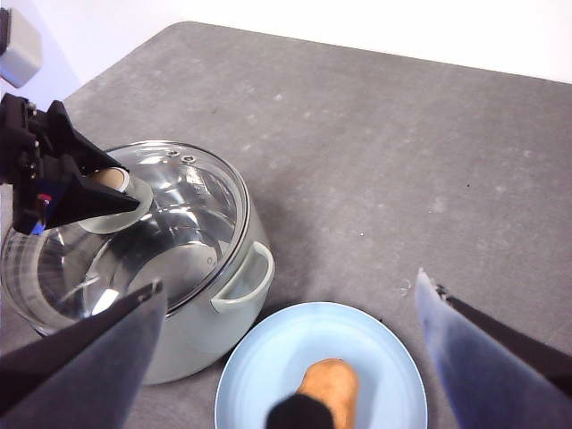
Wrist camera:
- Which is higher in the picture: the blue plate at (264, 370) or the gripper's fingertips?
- The gripper's fingertips are higher in the picture.
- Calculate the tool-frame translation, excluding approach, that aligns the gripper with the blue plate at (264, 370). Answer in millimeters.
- Go 29 millimetres left and 235 millimetres down.
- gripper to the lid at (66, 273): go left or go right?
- Left.
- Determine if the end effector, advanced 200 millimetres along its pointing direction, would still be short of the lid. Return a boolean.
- true
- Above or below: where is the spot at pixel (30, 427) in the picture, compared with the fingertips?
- In the picture, the spot at pixel (30, 427) is below the fingertips.
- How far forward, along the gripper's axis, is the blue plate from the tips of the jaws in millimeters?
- Still 221 millimetres.
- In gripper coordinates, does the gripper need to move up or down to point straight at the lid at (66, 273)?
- It's down in the gripper's frame.
